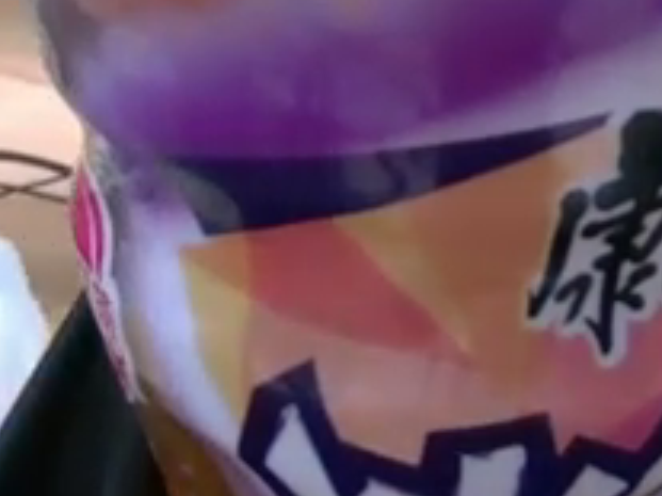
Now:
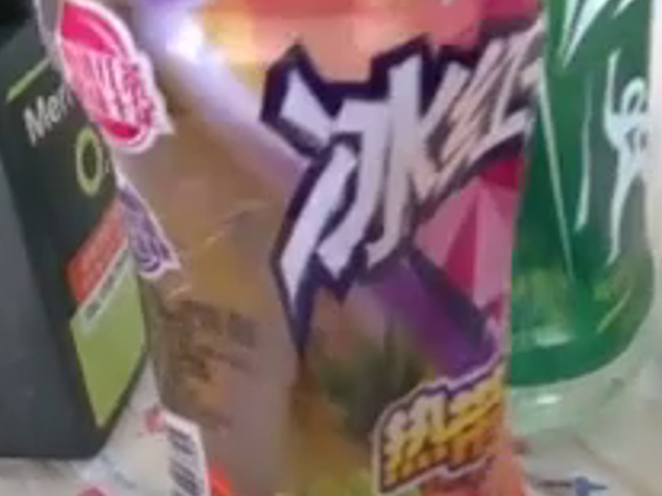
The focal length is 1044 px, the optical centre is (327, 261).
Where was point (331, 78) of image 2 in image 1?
moved
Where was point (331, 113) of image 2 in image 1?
moved
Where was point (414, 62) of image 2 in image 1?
moved
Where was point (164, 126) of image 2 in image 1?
moved
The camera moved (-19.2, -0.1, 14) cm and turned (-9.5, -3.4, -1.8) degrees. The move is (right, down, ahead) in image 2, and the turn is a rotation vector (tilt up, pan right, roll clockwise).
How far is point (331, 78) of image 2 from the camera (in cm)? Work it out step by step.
Same point in image 1: it moved, so can't triangulate
Depth ~ 10.5 cm
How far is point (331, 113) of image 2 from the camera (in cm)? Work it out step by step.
Same point in image 1: it moved, so can't triangulate
Depth ~ 10.7 cm
